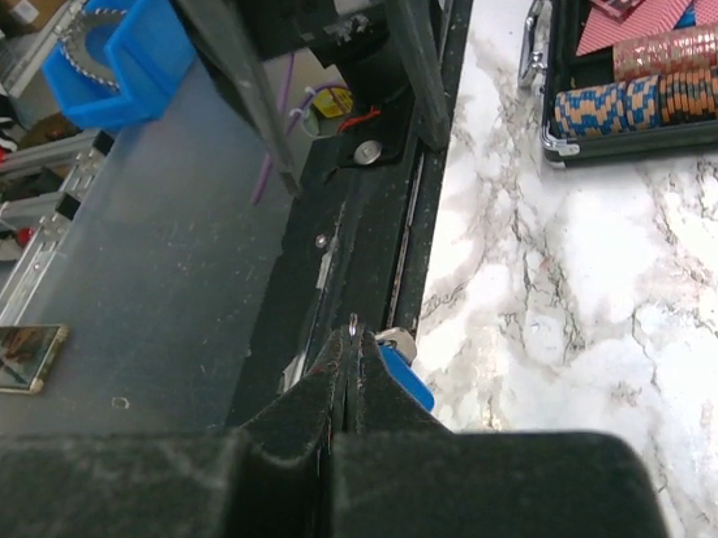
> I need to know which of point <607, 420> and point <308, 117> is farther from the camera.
point <308, 117>
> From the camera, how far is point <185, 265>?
0.549 m
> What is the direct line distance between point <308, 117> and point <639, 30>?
0.337 m
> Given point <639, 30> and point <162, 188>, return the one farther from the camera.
point <162, 188>
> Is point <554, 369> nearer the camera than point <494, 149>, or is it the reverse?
point <554, 369>
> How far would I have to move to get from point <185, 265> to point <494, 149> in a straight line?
0.336 m
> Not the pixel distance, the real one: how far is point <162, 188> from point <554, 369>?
0.525 m
